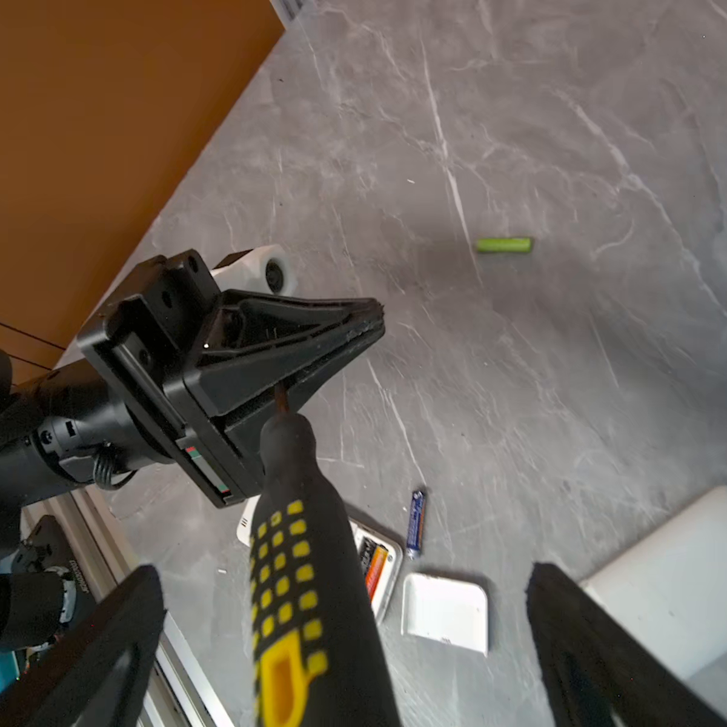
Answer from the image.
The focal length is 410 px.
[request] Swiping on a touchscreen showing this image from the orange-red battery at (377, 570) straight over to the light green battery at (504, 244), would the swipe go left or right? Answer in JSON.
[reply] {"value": "right"}
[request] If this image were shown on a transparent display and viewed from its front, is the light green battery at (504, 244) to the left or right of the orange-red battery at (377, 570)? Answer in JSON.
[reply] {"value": "right"}
